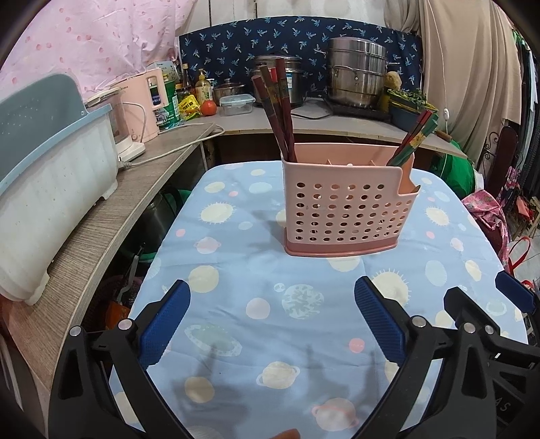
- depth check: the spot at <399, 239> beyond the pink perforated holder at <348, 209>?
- Yes
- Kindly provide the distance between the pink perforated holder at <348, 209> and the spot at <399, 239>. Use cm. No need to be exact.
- Roughly 14 cm
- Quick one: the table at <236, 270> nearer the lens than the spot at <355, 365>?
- No
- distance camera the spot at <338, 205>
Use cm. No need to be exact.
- Roughly 23 cm
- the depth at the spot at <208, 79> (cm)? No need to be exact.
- Roughly 95 cm
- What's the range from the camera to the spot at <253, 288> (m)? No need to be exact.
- Roughly 0.26 m
